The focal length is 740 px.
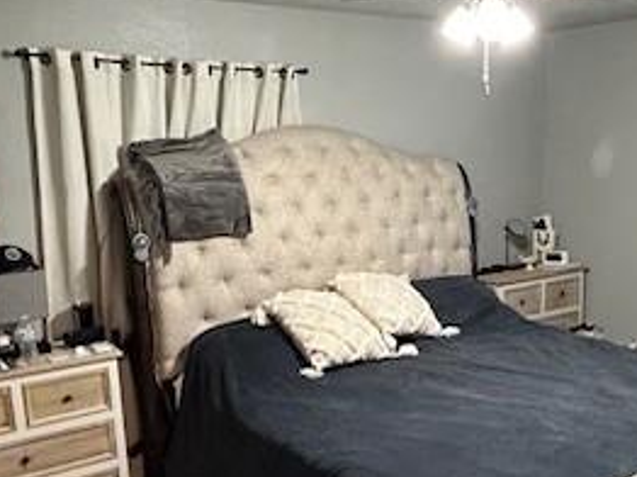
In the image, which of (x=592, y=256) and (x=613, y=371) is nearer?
(x=613, y=371)

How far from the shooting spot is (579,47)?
460 centimetres

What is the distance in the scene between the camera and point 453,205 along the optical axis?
412cm

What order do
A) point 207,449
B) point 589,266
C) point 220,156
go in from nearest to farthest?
point 207,449, point 220,156, point 589,266

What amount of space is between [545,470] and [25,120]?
2521 mm

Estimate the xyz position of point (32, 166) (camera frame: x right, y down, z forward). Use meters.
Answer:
(-1.19, -0.29, 3.30)

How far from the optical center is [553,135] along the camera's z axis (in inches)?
190

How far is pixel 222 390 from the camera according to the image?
2.84 meters

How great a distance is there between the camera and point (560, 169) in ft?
15.7

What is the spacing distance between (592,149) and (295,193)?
2.11 meters

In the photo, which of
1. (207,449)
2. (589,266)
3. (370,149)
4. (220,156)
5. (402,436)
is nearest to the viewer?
(402,436)

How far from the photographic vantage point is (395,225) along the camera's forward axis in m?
3.90

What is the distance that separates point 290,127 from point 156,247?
98 cm

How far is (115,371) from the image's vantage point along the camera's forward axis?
3.09m

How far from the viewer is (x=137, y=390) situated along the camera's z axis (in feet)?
11.2

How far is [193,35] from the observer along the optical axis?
141 inches

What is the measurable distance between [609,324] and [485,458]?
2.81m

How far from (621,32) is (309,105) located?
6.45 ft

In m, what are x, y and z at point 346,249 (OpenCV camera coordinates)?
(0.16, 0.06, 3.74)

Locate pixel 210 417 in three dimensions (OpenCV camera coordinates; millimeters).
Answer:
(-404, 692, 2838)

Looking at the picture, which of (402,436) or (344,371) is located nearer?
(402,436)

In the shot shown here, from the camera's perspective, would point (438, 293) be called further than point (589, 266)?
No

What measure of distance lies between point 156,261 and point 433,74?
208 cm
